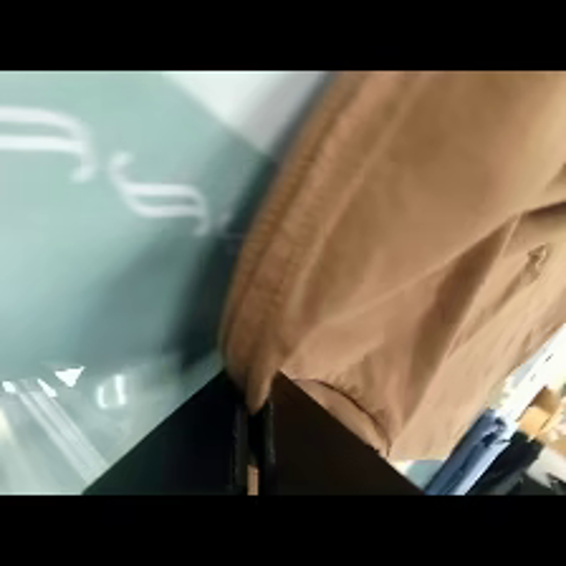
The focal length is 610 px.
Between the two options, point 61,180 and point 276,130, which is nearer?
point 61,180

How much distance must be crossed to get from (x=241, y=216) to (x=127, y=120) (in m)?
0.04

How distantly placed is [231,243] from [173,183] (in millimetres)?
29

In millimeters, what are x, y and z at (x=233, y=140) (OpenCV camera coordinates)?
(-6, -32, 127)

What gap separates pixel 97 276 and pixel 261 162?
0.04 metres

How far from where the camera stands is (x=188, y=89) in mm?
111

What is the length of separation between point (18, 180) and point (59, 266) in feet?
0.07

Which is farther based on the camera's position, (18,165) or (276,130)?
(276,130)

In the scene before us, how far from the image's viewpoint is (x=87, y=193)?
10.8 centimetres

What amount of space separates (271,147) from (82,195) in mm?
48

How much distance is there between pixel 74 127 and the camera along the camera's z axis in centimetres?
9.9

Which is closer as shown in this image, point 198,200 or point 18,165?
point 18,165

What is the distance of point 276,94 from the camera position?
0.421ft

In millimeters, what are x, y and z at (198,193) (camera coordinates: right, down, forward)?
(-14, -21, 128)

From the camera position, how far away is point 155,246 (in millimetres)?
128

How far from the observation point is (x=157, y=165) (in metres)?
0.12

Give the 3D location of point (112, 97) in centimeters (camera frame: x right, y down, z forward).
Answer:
(-2.5, -3.2, 10.0)

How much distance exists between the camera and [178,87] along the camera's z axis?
0.11 m

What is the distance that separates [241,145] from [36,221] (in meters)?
0.05

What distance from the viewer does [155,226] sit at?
0.408 ft

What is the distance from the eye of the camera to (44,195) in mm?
102
